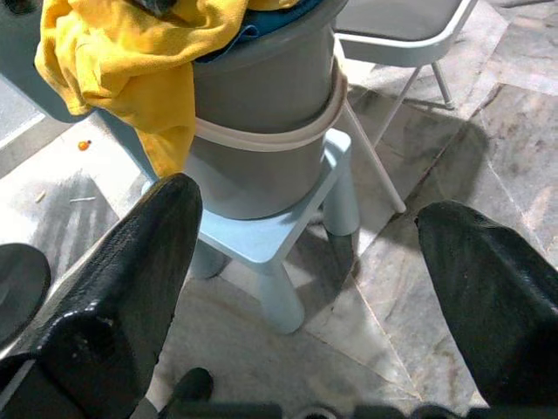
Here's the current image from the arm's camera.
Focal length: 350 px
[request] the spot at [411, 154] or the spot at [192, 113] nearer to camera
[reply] The spot at [192, 113]
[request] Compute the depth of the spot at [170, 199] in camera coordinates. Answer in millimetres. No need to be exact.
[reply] 80 mm
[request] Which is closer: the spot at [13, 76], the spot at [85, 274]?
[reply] The spot at [85, 274]
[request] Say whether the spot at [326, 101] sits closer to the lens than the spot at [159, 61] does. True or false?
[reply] False
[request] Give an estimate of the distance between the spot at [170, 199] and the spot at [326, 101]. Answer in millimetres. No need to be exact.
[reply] 391 mm
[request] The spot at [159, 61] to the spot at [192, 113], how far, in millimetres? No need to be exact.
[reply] 56 mm
